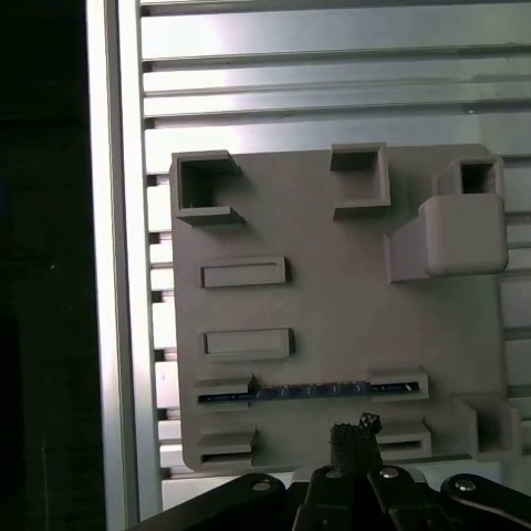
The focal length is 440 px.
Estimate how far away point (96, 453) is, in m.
1.091
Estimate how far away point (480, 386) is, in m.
0.293
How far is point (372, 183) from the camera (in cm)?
28.5
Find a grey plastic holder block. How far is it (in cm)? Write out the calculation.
Position in the image: (252, 270)
Opposite edges: (201, 274), (286, 268)
Apparent span = sqrt((286 - 201)^2 + (274 - 268)^2) = 85 px
Actual span ≈ 5.5 cm
Distance = focal length * actual span / apparent span = 440 * 5.5 / 85 = 28.5 cm
